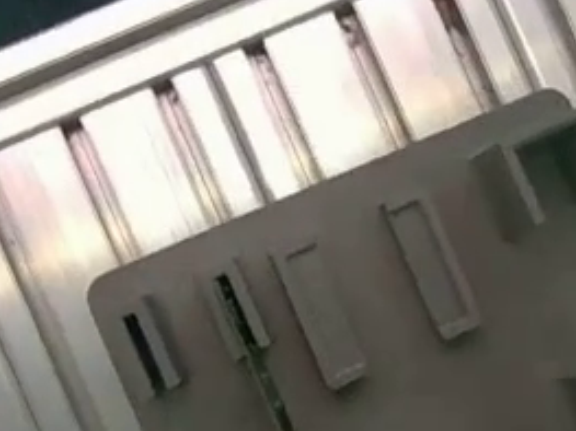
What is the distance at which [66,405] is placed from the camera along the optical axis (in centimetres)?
33.8

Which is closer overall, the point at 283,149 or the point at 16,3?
the point at 283,149

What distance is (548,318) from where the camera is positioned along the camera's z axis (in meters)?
0.339

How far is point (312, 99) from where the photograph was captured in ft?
1.156

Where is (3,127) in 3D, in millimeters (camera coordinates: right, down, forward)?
(-112, -34, 346)

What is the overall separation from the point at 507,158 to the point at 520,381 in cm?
9.1

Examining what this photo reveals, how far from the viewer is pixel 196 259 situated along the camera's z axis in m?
0.337

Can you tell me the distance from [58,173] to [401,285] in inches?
5.62

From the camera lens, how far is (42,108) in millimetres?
348

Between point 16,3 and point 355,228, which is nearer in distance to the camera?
point 355,228

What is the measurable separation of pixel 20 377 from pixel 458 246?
7.08 inches

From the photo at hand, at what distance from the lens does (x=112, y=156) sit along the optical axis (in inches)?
13.71

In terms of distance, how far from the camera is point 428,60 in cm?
35.5

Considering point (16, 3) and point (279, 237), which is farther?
point (16, 3)

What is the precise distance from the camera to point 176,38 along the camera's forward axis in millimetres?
352

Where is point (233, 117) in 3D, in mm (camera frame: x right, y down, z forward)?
(-22, -39, 352)

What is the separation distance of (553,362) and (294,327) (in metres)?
0.103

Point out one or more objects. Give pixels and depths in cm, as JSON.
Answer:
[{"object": "grey plate", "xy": [474, 368], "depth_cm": 33.6}, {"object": "memory stick", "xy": [281, 421], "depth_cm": 32.9}]
